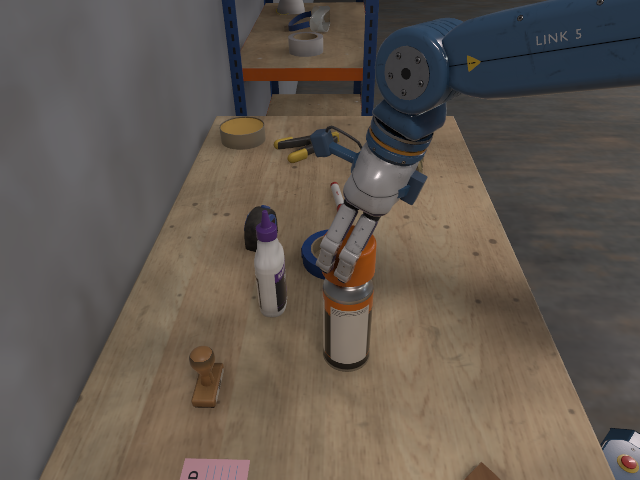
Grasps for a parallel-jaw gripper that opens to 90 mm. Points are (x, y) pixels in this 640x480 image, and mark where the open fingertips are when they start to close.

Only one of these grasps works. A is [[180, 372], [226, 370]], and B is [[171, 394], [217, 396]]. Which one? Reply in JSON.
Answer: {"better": "A", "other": "misses"}

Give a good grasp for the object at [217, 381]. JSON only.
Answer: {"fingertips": [[187, 378], [221, 359]]}

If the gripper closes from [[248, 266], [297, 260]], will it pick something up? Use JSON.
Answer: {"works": false, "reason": "misses"}

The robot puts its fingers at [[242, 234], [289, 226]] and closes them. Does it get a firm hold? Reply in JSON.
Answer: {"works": true}

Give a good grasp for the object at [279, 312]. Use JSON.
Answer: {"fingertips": [[247, 231], [284, 232]]}

